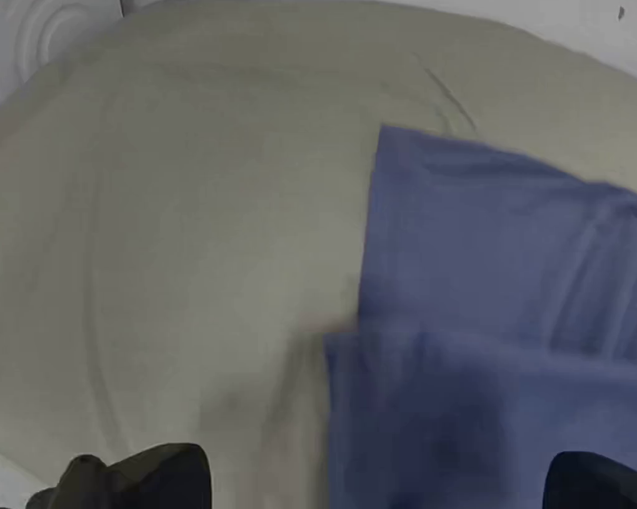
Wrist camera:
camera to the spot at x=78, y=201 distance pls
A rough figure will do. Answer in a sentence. Its depth is about 272 millimeters.
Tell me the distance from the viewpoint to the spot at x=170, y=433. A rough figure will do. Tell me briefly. About 157 millimeters.
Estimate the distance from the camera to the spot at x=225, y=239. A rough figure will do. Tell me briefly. Maybe 233 millimeters.
